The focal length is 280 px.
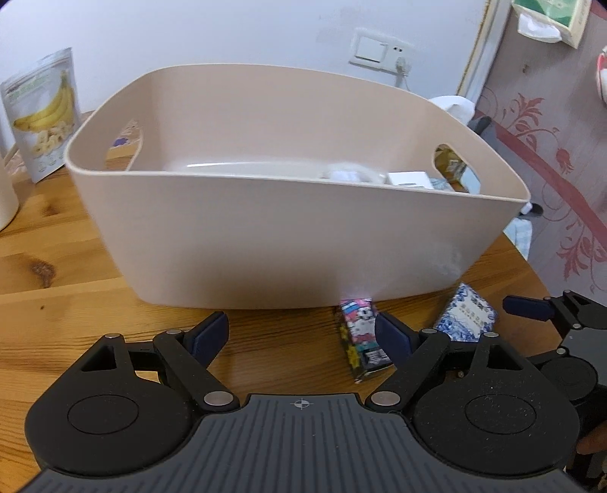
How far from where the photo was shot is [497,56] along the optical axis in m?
0.510

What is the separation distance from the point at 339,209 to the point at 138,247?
96mm

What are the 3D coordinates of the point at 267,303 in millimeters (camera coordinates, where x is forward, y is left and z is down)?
(177, 22, 35)

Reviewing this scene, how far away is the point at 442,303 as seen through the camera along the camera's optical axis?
0.747 feet

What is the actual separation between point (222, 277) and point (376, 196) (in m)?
0.089

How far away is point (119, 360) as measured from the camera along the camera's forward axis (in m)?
0.071

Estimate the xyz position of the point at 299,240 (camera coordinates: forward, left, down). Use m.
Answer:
(0.128, 0.001, -0.004)

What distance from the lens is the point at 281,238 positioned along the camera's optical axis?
0.125 m

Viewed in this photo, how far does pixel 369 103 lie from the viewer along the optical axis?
275mm

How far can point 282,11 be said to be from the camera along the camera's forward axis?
39.7 centimetres

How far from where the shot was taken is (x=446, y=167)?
12.98 inches

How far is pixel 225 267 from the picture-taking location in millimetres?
140

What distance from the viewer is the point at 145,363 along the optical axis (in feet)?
0.276

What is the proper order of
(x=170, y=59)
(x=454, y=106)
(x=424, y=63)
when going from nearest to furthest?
(x=454, y=106)
(x=170, y=59)
(x=424, y=63)

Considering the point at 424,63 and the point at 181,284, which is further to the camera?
the point at 424,63

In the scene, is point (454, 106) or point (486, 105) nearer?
point (454, 106)

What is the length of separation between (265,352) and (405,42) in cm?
70.7

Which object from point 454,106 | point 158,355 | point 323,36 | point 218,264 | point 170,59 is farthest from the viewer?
point 323,36

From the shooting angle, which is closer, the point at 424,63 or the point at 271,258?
the point at 271,258

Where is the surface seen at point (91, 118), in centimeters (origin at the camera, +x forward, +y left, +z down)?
(11.7, 12.1, -7.5)

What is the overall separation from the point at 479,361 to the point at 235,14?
58.0 centimetres

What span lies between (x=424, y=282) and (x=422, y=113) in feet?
0.643
